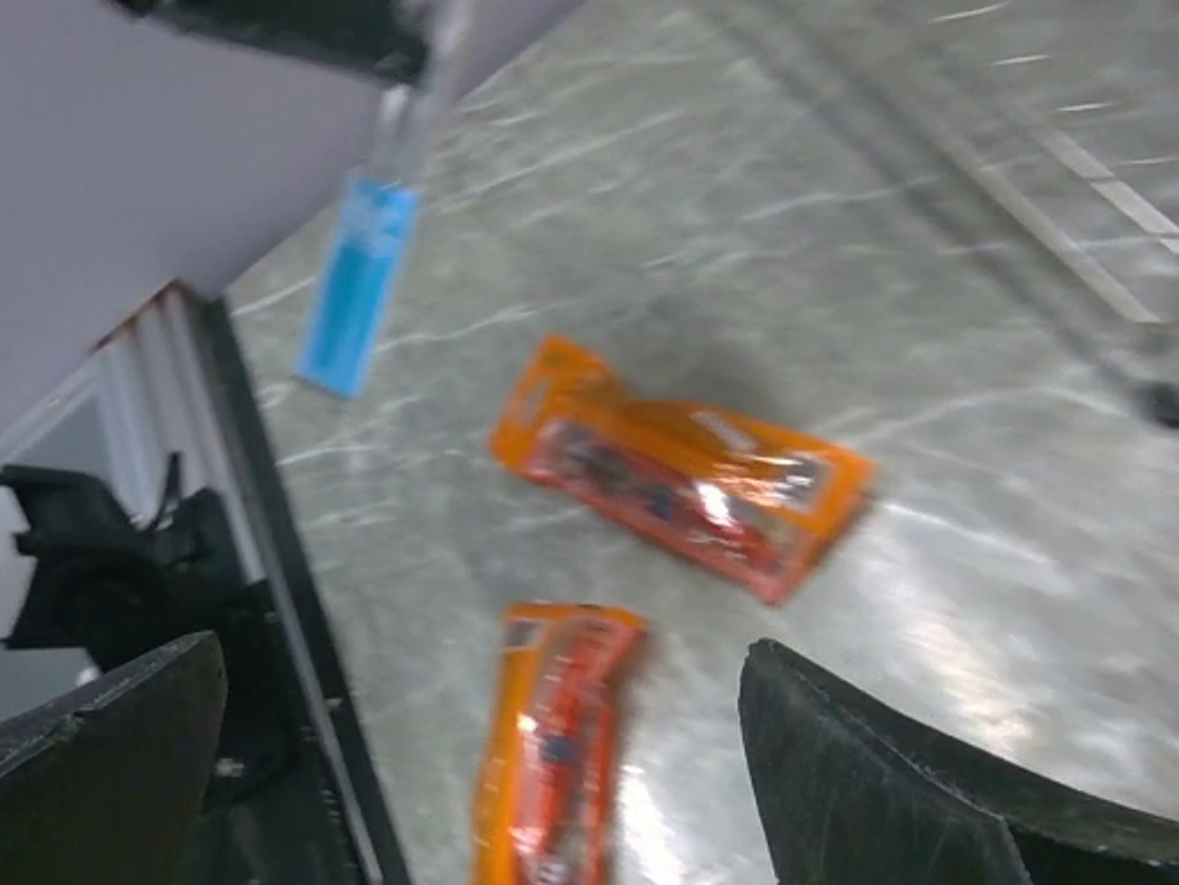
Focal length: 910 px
Prompt: If you slide a card upward over the picture from the bottom, which of the blue blister card at column 375, row 228 or the orange razor packet at column 748, row 495 disappears sooner?
A) the orange razor packet B) the blue blister card
Response: A)

Prompt: If a robot planned a grasp for the blue blister card at column 375, row 228 assuming it was the size of the orange razor packet at column 748, row 495, would it underestimate or overestimate the object's width?
A) overestimate B) underestimate
Response: A)

Prompt: Which side edge of the image does the orange razor packet at column 748, row 495 manage to be nearer to than the blue blister card at column 375, row 228, left or right?
A) right B) left
Response: A)

Prompt: If a claw at its widest opening fit the orange razor packet at column 748, row 495 with no room to spare, could it pick up the blue blister card at column 375, row 228?
A) yes B) no
Response: A)

Prompt: In a mirrored, selfie-style preview of this shot, which way from the orange razor packet at column 748, row 495 is the blue blister card at column 375, row 228: left or right?
A) right B) left
Response: A)

Prompt: If this photo were flipped upside down, would the orange razor packet at column 748, row 495 appear above the blue blister card at column 375, row 228?
A) yes B) no
Response: A)

